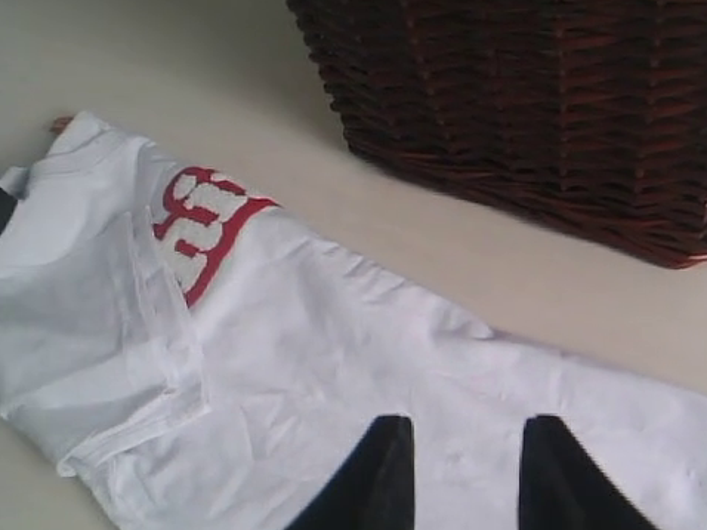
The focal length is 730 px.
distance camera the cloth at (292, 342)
18.6 inches
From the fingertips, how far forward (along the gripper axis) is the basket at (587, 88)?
10.9 inches
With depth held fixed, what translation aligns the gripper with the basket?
2.6 inches to the right and 1.1 inches up
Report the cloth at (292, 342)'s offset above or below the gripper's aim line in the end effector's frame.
5.5 inches down
